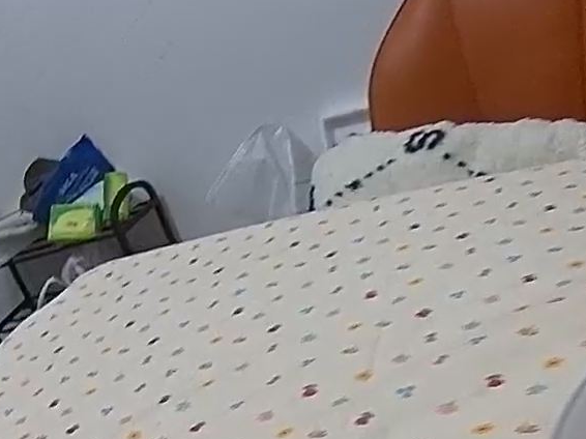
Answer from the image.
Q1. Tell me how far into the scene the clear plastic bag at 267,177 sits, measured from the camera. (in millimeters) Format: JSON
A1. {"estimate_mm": 1628}

